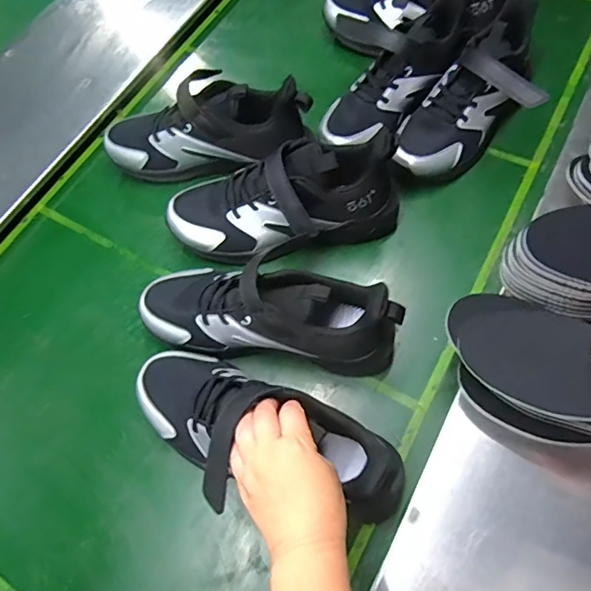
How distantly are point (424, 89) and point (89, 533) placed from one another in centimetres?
60.1

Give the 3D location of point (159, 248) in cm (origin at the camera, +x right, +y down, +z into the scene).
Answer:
(-16.5, -5.7, 58.7)

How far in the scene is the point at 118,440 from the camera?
498mm

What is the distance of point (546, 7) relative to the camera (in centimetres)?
71.1

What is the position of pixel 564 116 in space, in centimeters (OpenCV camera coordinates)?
(33.4, -22.3, 60.5)

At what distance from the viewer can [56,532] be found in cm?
46.0

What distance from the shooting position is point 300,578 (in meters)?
0.300

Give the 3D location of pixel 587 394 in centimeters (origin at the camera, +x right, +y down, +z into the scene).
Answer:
(21.7, 7.3, 36.2)

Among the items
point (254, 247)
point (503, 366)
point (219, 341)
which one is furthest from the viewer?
point (254, 247)

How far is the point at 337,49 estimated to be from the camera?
67.9 centimetres

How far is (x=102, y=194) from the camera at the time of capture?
2.051 feet

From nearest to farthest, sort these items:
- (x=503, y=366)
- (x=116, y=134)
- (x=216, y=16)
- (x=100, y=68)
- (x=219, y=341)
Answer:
(x=503, y=366) < (x=219, y=341) < (x=116, y=134) < (x=100, y=68) < (x=216, y=16)

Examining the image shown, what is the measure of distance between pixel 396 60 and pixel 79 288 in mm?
458

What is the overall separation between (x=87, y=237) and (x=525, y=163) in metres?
0.543

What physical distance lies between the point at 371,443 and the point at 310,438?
0.058m

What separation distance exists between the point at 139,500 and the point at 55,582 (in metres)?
0.096

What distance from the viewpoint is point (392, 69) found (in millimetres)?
564

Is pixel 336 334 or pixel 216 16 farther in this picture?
pixel 216 16

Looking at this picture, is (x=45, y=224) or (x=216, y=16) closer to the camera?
(x=45, y=224)

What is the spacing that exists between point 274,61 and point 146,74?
0.188 metres

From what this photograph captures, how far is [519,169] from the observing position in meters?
0.590

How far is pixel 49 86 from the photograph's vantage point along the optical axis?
2.207ft

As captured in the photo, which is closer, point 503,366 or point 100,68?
point 503,366
